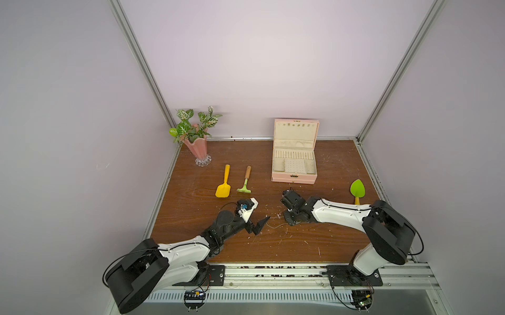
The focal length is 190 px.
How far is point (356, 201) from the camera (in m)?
0.939
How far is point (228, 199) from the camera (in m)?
0.967
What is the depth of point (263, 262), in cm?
78.5
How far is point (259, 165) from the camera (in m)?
1.099
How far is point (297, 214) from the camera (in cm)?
68.1
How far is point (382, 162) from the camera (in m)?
1.140
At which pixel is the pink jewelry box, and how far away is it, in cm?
(294, 158), 104.9 cm
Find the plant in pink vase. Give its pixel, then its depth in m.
(195, 136), 0.966 m
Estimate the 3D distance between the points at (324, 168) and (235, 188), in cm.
51.6
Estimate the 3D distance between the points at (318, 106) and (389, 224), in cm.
74.2
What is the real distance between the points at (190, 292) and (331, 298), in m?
0.532
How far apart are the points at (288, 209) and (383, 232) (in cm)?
33.4
